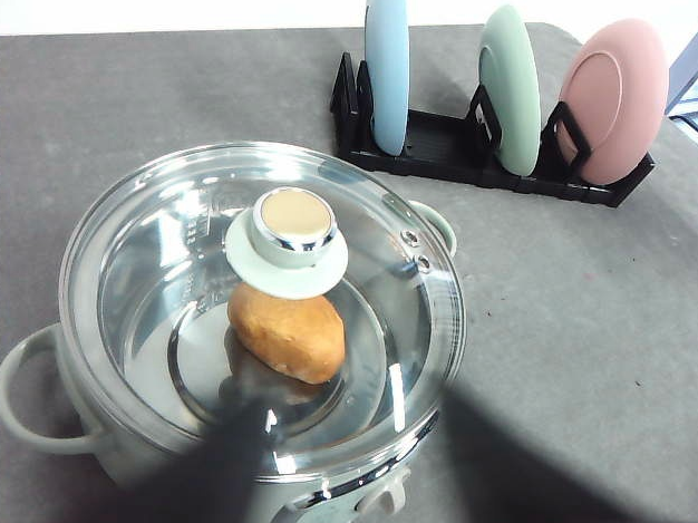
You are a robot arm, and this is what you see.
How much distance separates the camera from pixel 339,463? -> 26 cm
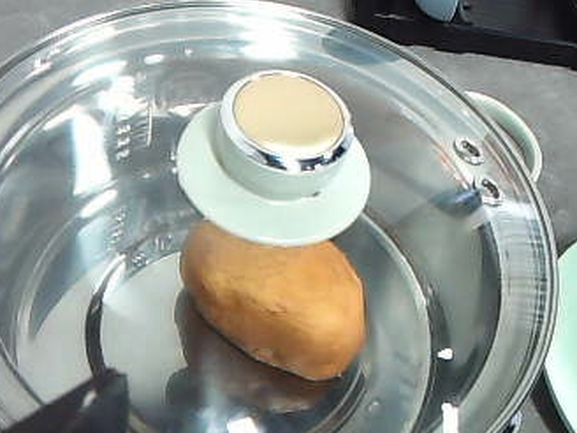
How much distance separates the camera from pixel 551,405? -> 45 cm
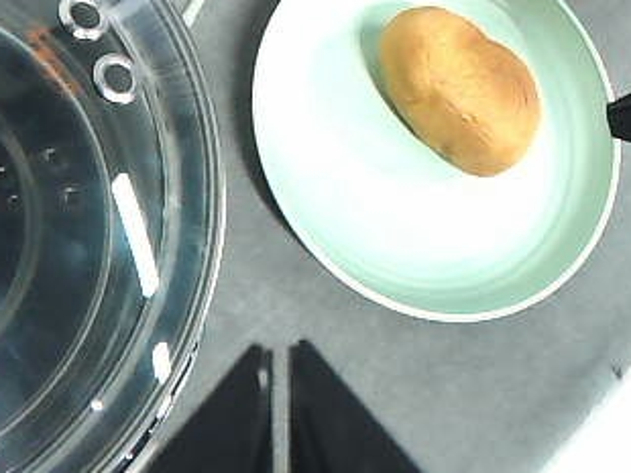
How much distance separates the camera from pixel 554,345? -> 49 cm
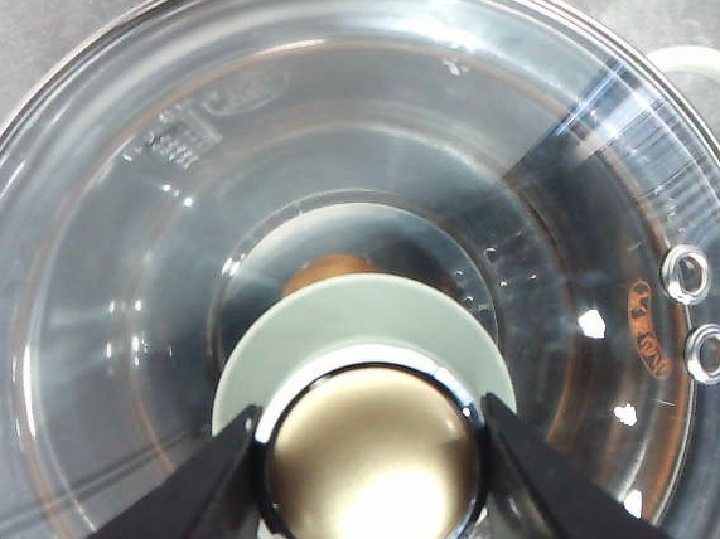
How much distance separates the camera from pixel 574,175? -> 19 cm
